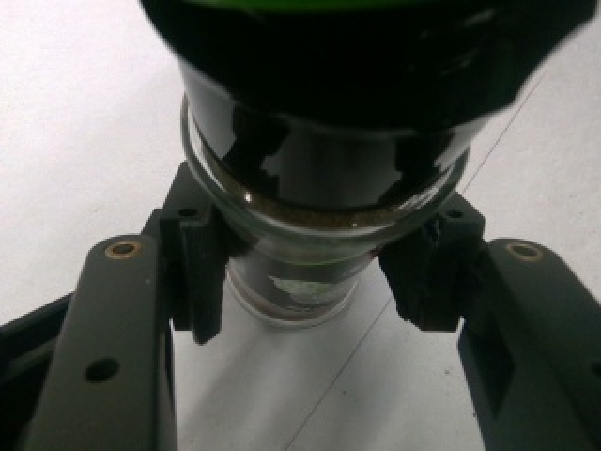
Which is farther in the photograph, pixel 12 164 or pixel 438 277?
pixel 12 164

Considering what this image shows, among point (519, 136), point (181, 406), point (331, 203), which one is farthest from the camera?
point (519, 136)

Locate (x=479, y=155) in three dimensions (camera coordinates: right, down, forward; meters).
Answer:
(0.066, -0.026, 0.155)

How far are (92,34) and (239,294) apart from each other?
0.133 m

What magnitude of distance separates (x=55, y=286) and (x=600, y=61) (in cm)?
22.7

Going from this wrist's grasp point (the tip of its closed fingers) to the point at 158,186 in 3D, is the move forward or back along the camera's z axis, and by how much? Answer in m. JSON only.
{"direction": "forward", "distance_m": 0.033}

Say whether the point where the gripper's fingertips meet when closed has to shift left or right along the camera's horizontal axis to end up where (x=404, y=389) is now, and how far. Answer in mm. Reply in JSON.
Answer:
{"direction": "right", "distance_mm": 33}

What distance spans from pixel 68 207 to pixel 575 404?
14.5 cm

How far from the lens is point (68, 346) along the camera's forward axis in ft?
0.127

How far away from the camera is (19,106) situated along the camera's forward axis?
5.84 inches

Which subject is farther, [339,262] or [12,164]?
[12,164]

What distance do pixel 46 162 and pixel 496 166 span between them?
16.3 centimetres

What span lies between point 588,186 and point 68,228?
0.602 ft

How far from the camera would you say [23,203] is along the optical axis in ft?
0.439

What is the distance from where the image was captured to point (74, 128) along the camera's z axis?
0.481ft

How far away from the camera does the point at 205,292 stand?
69 mm

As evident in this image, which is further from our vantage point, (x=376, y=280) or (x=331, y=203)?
(x=376, y=280)

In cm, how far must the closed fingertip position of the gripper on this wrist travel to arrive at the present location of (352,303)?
4.1

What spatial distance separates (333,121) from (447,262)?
0.041 metres

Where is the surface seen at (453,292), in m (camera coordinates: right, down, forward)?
(0.025, 0.011, 0.069)

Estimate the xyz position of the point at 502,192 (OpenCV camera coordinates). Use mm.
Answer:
(71, -12, 149)

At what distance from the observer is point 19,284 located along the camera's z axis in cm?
12.4

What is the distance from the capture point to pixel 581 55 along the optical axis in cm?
17.8

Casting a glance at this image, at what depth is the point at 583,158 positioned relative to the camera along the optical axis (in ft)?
0.516

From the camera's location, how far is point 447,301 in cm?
6.9

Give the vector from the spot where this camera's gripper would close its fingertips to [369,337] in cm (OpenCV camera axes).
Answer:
(2.3, 3.9, 1.8)

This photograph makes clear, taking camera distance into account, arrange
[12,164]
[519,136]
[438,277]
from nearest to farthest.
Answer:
[438,277], [12,164], [519,136]
